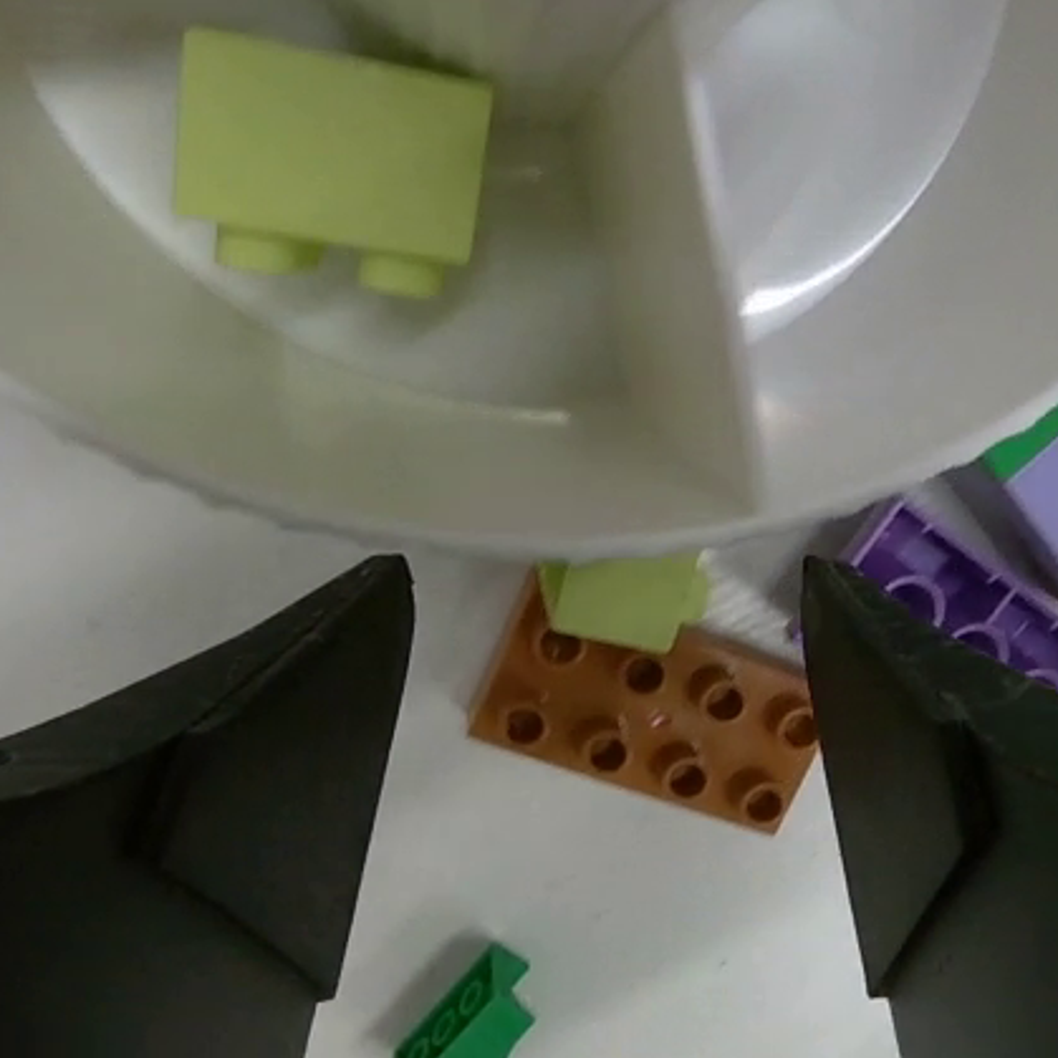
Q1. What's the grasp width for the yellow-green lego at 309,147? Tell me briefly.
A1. Looks like 0.031 m.

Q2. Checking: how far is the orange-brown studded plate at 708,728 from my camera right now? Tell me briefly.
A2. 0.181 m or so.

